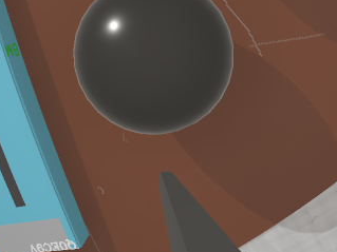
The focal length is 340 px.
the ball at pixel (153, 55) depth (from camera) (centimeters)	9.2
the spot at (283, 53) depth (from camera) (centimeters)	14.2
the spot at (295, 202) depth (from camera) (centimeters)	16.0
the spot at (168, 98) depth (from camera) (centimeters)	9.8
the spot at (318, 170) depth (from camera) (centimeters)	15.4
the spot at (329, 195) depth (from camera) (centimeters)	15.7
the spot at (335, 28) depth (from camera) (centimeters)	13.6
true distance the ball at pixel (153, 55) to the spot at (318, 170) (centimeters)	10.7
